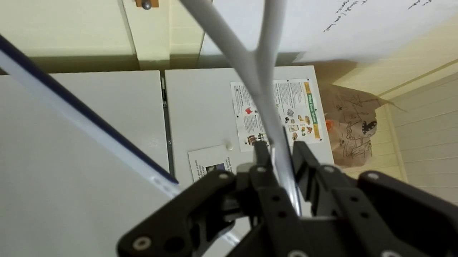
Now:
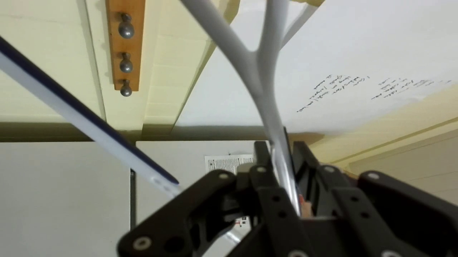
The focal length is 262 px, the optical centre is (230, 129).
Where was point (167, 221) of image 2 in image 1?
on the gripper
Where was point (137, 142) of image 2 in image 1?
[166, 72]
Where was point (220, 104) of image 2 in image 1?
[242, 25]
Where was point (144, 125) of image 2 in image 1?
[171, 55]
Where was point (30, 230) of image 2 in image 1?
[84, 147]
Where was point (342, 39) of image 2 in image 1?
out of view
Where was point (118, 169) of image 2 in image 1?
[151, 95]
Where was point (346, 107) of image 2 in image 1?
[379, 22]
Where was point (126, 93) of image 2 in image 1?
[147, 6]
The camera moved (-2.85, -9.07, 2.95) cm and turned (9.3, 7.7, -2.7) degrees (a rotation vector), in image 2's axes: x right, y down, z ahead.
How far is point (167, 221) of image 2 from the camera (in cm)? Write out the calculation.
In image 1: it moves with the camera, so can't triangulate
Depth by eye ~ 9.1 cm
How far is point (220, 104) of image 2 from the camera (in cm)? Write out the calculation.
In image 1: (242, 25)
Lens distortion: small
Corrected for the turn = (242, 25) rotated by (-9.3, -7.7, 2.7) degrees = (211, 71)
Shift in y = 71 - 104 = -33 px
Pixels from centre = 71 - 129 = -58 px
Depth = (focal length * move down - pixels from centre * move ahead) / shift = (262 * (-9.07) - (-58) * 2.95) / (-33) = (-2376.34 - (-171.1)) / (-33) = -2205.24 / (-33) = 66.8 cm
